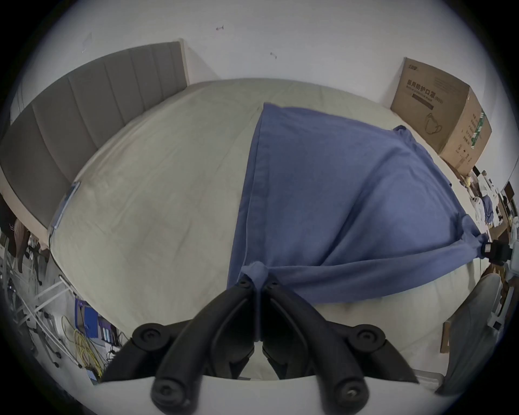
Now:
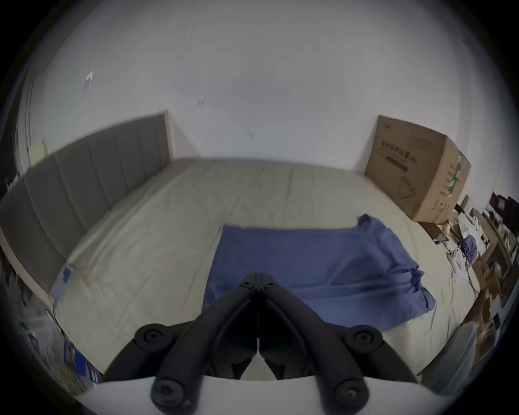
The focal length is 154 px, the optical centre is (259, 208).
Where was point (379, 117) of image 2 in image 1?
[405, 59]
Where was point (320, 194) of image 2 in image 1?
[352, 105]
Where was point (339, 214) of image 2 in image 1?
[374, 120]
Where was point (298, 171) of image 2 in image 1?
[325, 89]
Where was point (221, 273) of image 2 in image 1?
[267, 131]
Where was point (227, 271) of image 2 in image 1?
[273, 130]
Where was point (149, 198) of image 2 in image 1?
[169, 105]
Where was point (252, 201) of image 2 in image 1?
[286, 96]
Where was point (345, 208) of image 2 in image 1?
[378, 119]
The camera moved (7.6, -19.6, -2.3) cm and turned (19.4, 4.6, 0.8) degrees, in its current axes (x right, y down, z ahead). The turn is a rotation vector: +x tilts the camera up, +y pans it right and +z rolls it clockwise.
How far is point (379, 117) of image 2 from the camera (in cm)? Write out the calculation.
Match in image 1: (405, 59)
Lens distortion: too large to triangulate
Depth by eye ≈ 76.4 cm
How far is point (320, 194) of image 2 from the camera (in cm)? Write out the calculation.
Match in image 1: (352, 105)
Lens distortion: too large to triangulate
Depth by eye ≈ 65.7 cm
